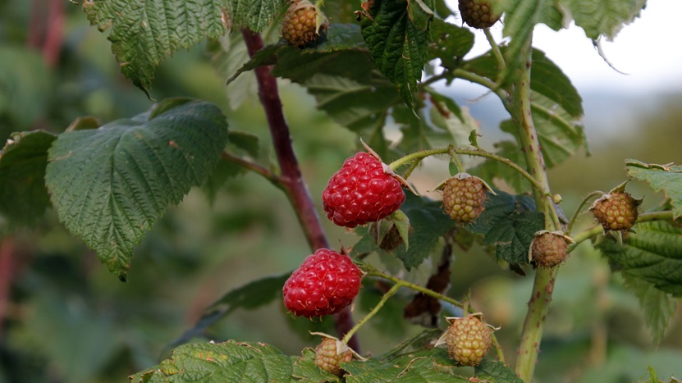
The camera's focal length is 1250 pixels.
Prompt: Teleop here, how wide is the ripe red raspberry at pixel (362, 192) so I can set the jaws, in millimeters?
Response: 17 mm.

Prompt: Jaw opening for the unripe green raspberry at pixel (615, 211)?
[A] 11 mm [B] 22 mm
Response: A

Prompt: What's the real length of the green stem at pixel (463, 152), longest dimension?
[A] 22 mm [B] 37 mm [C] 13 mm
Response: B

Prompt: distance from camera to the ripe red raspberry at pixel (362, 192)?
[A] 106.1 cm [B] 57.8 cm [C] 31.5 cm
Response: C

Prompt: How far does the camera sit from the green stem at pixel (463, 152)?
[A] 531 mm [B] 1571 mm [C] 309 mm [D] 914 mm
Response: C

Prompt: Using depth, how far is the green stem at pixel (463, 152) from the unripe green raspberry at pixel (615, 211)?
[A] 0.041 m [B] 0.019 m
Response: A

